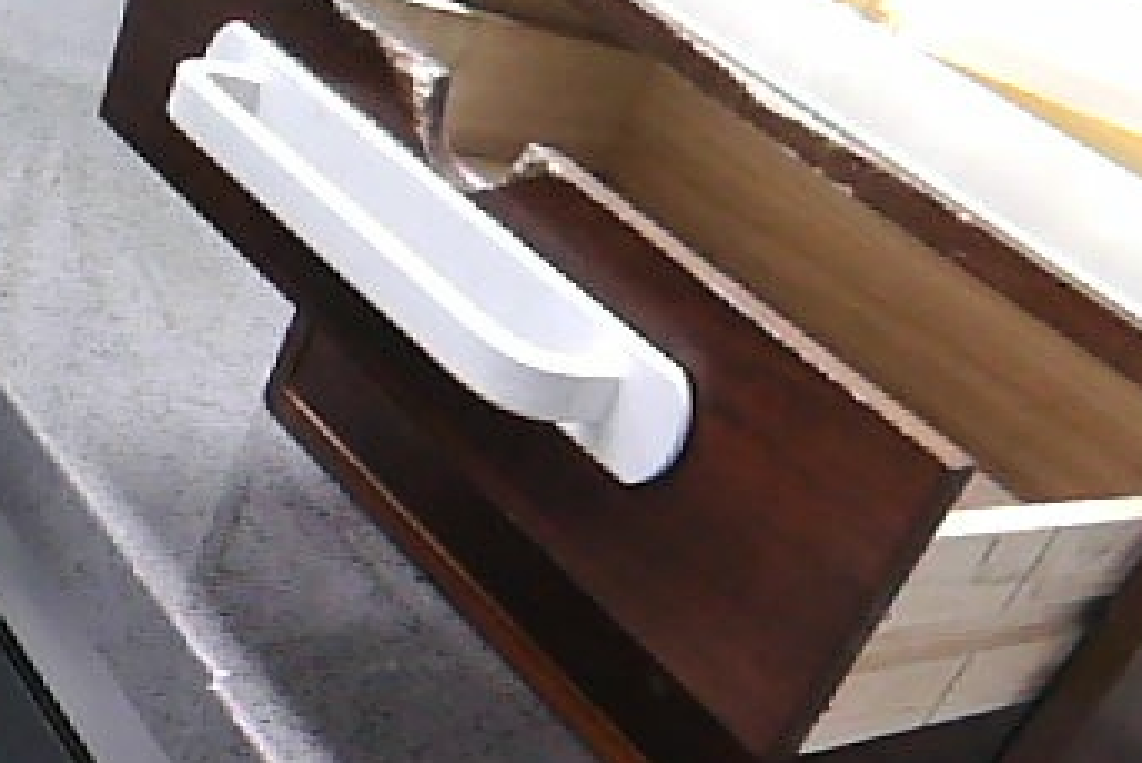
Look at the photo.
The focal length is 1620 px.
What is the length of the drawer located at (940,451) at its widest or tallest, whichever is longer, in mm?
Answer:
Around 333 mm, longest side.
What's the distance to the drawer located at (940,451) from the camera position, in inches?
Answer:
12.5 in from the camera.
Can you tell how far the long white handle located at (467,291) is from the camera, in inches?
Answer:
Estimated at 15.8 in.
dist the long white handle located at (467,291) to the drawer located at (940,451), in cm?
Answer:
Somewhere around 13.5 cm.
